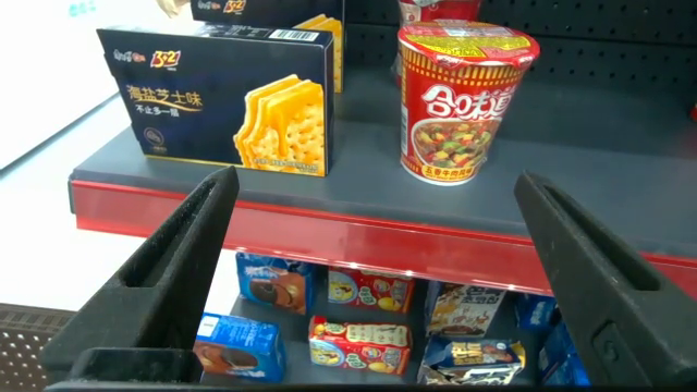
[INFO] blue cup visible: N
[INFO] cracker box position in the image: [218, 103]
